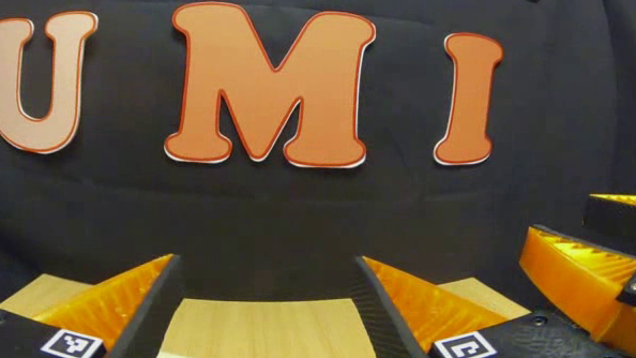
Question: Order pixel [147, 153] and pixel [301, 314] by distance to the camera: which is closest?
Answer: Pixel [147, 153].

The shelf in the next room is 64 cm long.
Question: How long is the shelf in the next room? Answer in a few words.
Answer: 64 cm long

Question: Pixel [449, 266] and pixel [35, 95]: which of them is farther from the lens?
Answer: Pixel [449, 266].

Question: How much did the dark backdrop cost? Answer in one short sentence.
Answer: I can't tell its price from a photo.

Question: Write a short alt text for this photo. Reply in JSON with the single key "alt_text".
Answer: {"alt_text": "Orange cut-out letters on a black cloth backdrop, with orange and black gripper fingers in front"}

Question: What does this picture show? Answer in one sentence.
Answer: It shows large orange letters reading "UMI" on a black cloth backdrop, with orange and black gripper fingers carrying square markers below and a light wood surface behind them.

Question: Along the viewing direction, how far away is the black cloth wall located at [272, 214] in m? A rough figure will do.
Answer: 0.64 m.

